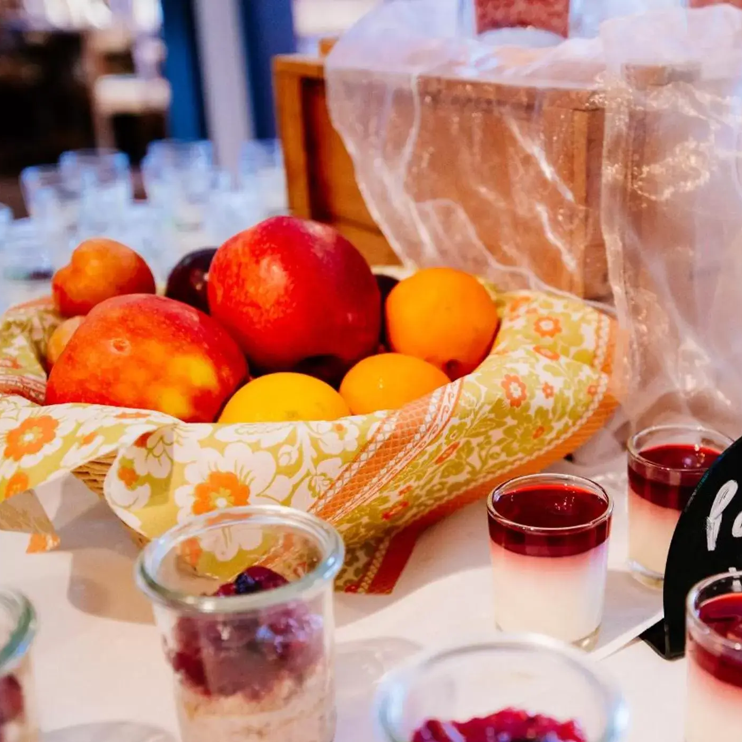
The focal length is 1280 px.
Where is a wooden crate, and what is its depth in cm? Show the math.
Pixel: (454, 189)
Opposite edges: (279, 125), (597, 199)
Span in pixels = √((597 - 279)² + (199 - 125)²) = 326 px
True span ≈ 17.4 cm
Depth = focal length · true span / span in pixels = 1280 · 17.4 / 326 = 68.3 cm
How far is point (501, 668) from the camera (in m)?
0.417
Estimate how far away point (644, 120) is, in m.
0.603
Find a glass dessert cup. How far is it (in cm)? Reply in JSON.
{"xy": [247, 637], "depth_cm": 42.8}
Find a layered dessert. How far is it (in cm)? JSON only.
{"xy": [254, 685], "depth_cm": 43.3}
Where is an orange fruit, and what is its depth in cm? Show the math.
Pixel: (284, 399)
Opposite edges: (223, 406), (342, 397)
Span in pixels = √((342 - 223)² + (406 - 397)²) = 119 px
True span ≈ 5.0 cm
Depth = focal length · true span / span in pixels = 1280 · 5.0 / 119 = 53.8 cm
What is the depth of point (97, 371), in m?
0.534
